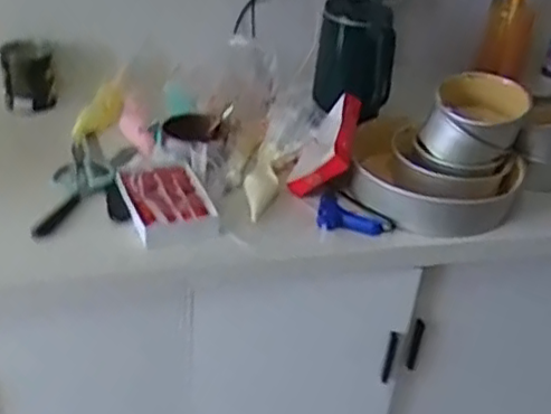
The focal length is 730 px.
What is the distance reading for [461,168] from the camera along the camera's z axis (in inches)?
51.59

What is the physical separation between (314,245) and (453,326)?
1.375 feet

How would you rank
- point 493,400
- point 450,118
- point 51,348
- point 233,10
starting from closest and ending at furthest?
1. point 450,118
2. point 51,348
3. point 233,10
4. point 493,400

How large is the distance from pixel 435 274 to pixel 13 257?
0.73 metres

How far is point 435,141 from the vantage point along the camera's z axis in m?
1.27

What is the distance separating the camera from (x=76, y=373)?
4.546 feet

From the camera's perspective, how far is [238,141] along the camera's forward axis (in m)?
1.41

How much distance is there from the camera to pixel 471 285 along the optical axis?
1.35 metres

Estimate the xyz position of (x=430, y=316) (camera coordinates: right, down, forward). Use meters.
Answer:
(0.301, 0.211, 1.406)

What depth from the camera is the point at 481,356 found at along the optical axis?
156.5cm

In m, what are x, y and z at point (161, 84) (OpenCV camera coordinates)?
(-0.230, -0.247, 1.497)

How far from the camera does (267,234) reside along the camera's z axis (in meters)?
1.21

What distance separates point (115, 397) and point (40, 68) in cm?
65.0

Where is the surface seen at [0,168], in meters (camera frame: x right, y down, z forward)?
(-0.624, -0.087, 1.685)

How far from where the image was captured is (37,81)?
1432 millimetres

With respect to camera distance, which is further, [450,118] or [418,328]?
[418,328]

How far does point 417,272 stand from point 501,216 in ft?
0.58

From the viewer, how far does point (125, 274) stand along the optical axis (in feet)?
4.14

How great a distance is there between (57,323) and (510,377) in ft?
3.21

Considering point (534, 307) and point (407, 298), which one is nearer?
point (407, 298)

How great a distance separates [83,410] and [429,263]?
0.73 m

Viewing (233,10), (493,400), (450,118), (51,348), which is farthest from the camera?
(493,400)

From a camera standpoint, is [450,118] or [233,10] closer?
[450,118]
